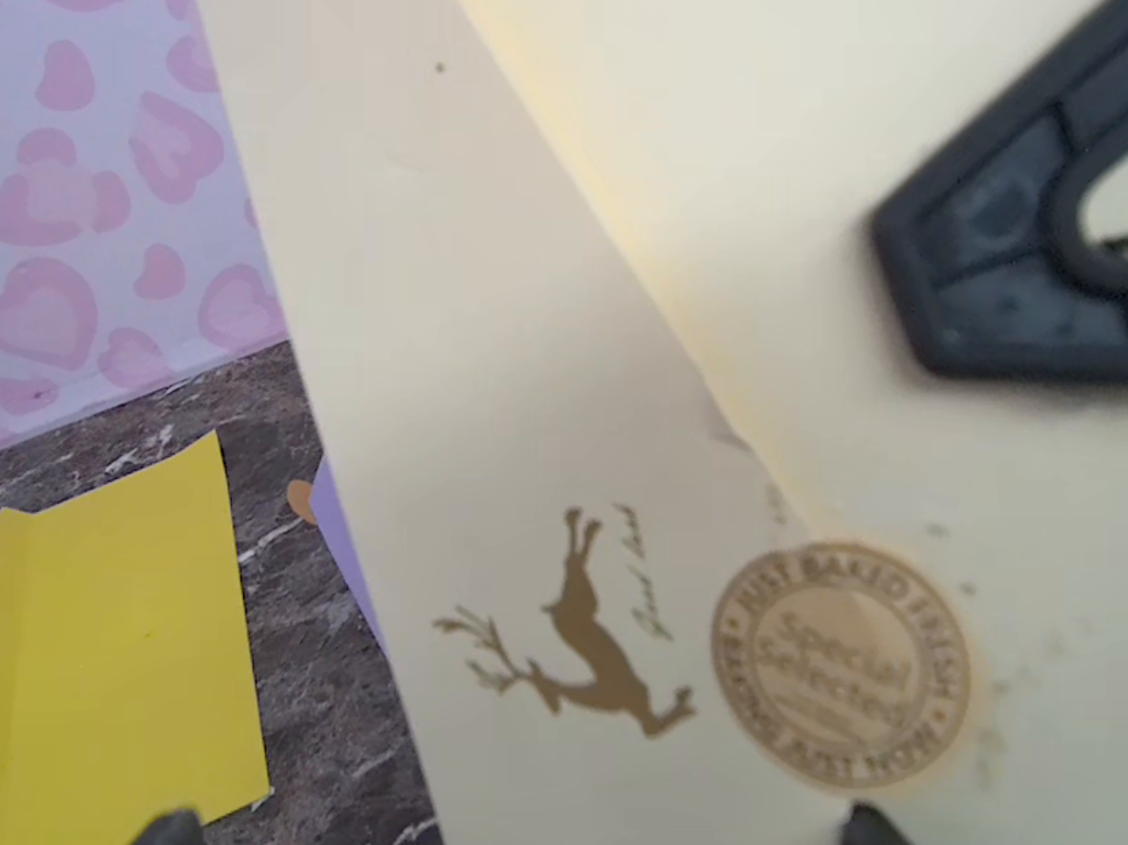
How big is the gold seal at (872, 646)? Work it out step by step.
Actual size ≈ 2.1 cm
Edges: (736, 717), (948, 608)
Apparent size = √((948 − 736)² + (717 − 608)²) = 238 px
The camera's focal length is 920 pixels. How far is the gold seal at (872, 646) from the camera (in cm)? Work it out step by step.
Distance = focal length × actual size ÷ apparent size = 920 × 2.1 ÷ 238 = 8.1 cm
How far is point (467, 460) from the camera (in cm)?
9.5
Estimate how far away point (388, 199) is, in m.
0.10
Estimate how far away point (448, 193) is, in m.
0.10
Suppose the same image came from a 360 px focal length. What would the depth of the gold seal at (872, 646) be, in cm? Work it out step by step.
Distance = focal length × actual size ÷ apparent size = 360 × 2.1 ÷ 238 = 3.2 cm
